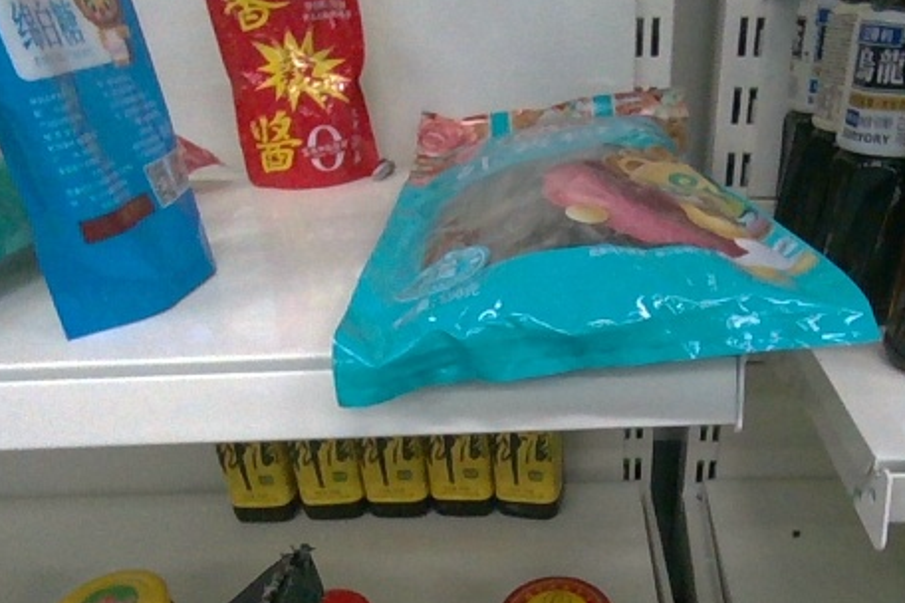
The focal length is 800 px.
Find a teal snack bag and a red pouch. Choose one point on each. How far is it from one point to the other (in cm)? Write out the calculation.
Teal snack bag: at (592, 248), depth ≈ 32.0 cm
Red pouch: at (290, 70), depth ≈ 54.1 cm
Offset in the image plane ≈ 25.8 cm
Depth offset = 54.1 − 32.0 = 22.1 cm
Distance = √(offset in the image plane² + depth offset²) = √(25.8² + 22.1²) = 34.0 cm
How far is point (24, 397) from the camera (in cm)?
32.6
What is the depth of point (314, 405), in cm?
32.3
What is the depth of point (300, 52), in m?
0.538
